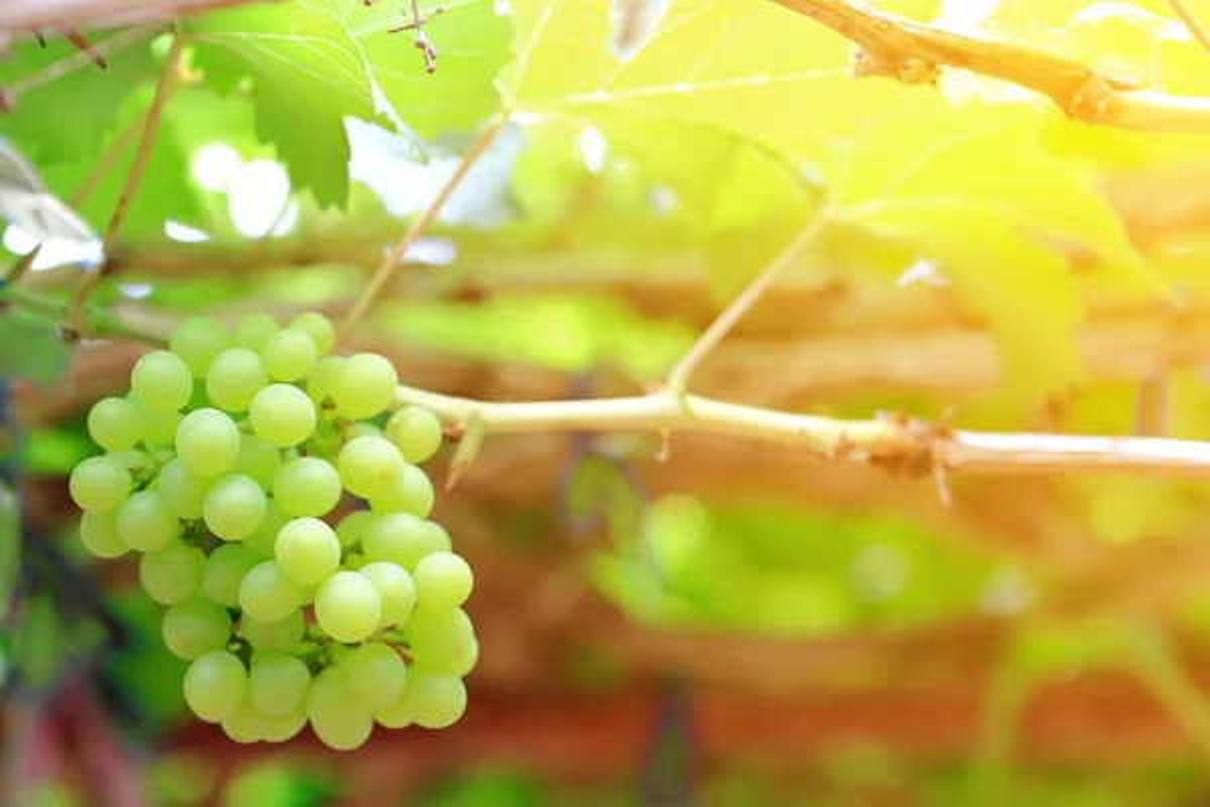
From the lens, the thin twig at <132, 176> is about 569 mm away.
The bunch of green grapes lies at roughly 500 mm from the camera.
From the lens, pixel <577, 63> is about 625 mm away.
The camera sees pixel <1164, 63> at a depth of 612 mm.
